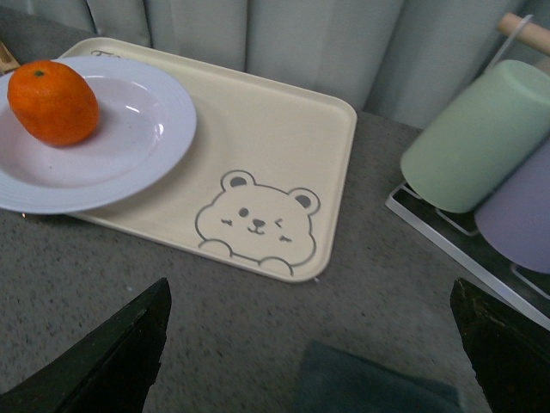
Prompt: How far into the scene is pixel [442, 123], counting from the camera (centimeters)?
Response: 27.1 cm.

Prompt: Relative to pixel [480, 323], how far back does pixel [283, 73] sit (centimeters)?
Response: 37.0 cm.

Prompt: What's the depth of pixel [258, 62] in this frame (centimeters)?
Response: 46.4 cm.

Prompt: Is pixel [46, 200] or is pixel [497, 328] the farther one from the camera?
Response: Pixel [46, 200].

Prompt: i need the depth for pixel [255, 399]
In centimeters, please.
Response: 24.1 cm.

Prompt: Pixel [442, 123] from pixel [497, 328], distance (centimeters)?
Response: 22.7 cm.

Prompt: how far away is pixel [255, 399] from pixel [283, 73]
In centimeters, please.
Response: 38.5 cm.

